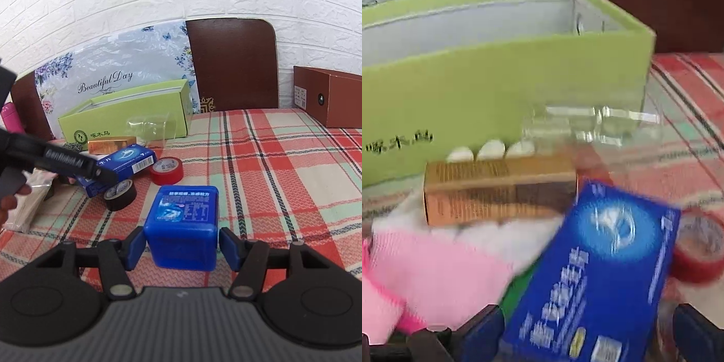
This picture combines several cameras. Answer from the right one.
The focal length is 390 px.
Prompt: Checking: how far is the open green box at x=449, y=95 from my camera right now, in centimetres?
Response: 23.0 centimetres

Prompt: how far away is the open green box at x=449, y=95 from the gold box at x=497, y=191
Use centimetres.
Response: 7.4 centimetres

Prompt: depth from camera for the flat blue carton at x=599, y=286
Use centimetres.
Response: 16.1 centimetres

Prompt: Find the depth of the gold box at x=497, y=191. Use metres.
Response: 0.202 metres

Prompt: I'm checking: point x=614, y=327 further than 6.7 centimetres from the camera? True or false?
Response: true

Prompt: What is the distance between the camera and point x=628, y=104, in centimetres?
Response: 27.6 centimetres

